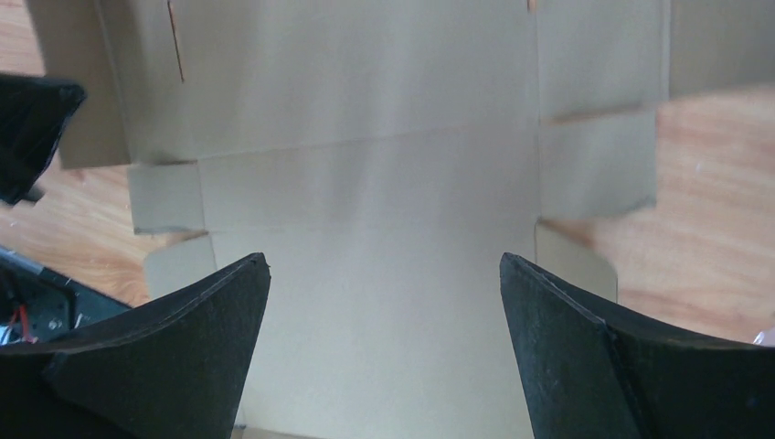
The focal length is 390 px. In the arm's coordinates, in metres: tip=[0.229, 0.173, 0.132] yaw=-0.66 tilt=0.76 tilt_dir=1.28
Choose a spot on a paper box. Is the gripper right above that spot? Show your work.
Paper box: at (366, 134)
Going straight down, the gripper lands at: (435, 214)
Error right in the image ≈ -0.047 m
Error up in the image ≈ 0.052 m
Image right, in the arm's axes = (cos(yaw), sin(yaw)) = (cos(-0.66), sin(-0.66)) = (0.790, -0.613)
Image up, in the arm's axes = (-sin(yaw), cos(yaw)) = (0.613, 0.790)
Move = error right * image right + error up * image up = -0.047 * (0.790, -0.613) + 0.052 * (0.613, 0.790) = (-0.005, 0.070) m
New position = tip + move = (0.229, 0.173) + (-0.005, 0.070) = (0.224, 0.243) m
Distance to move = sqrt((-0.005)^2 + 0.070^2) = 0.070 m
Lined up (within 0.02 m)? 0.070 >= 0.02, so no
